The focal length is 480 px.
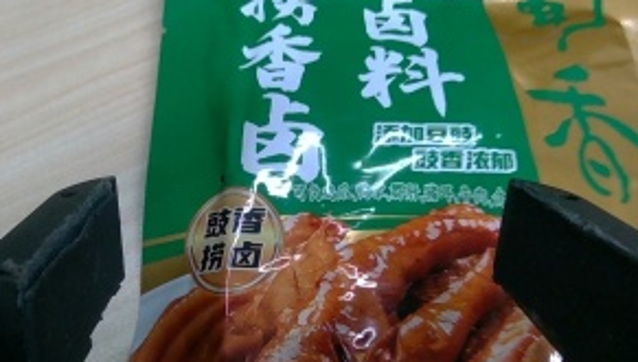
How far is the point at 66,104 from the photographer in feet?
0.448

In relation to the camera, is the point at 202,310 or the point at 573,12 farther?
the point at 573,12

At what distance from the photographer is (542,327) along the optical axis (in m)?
0.086

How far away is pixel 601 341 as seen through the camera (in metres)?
0.073

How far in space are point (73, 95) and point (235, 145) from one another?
5.8 cm

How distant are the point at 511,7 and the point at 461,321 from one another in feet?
0.339

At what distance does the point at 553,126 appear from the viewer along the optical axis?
0.137 m

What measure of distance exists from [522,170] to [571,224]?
0.052 metres

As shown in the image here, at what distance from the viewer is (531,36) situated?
0.153 meters

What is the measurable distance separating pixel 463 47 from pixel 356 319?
3.44 inches

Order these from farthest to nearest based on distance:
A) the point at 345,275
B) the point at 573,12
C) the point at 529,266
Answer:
the point at 573,12 → the point at 345,275 → the point at 529,266

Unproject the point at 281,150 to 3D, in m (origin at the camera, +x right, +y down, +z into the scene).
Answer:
(-0.010, -0.008, 0.123)

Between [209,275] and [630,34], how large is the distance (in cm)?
15.5

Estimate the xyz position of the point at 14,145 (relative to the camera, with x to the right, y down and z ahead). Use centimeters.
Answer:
(-8.9, -1.0, 12.9)

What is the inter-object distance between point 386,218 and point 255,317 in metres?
0.039

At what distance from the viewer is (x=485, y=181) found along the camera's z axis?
0.124 metres

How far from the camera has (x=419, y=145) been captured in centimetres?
12.7

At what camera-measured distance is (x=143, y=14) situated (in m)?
0.154

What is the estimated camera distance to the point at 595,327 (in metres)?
0.074

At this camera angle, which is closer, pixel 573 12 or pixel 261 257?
pixel 261 257

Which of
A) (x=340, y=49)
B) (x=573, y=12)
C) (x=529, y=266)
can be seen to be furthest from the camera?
(x=573, y=12)

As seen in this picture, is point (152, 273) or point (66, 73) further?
point (66, 73)

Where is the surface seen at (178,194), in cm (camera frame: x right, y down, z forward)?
(-3.6, 0.3, 12.0)
